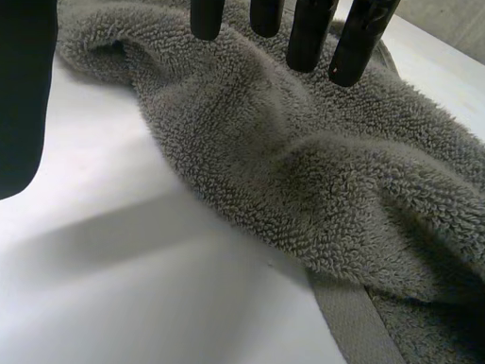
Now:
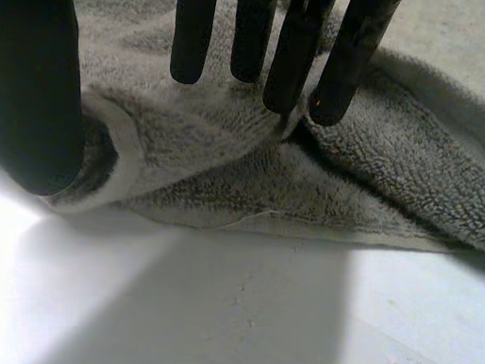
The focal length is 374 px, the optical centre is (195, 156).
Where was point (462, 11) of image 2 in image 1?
out of view
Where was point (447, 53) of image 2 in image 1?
out of view
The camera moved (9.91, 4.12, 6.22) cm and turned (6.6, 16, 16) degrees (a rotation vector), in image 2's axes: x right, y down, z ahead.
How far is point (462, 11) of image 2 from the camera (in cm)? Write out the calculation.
Same point in image 1: out of view, so can't triangulate
Depth ≈ 50.3 cm
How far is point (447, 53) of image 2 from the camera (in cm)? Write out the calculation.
Same point in image 1: out of view, so can't triangulate
Depth ≈ 52.7 cm
